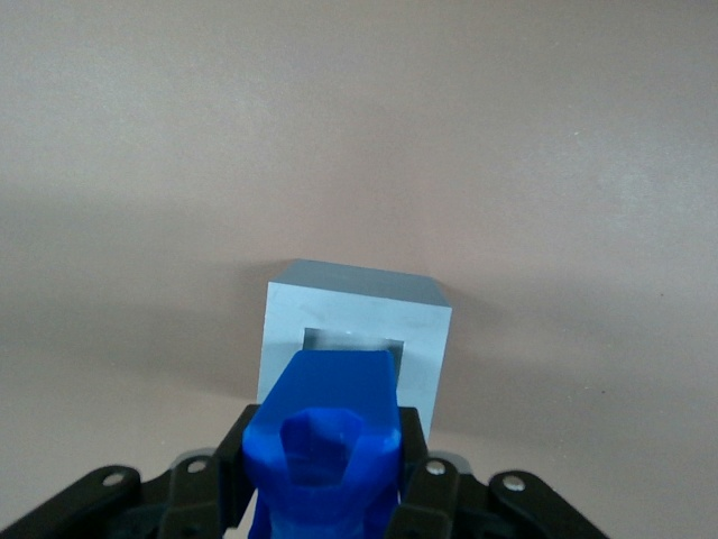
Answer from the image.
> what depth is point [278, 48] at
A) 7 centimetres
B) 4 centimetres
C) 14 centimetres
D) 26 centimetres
D)
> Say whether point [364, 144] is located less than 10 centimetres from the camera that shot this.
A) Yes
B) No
B)
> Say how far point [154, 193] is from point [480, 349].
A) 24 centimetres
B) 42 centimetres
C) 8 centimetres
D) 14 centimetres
A)
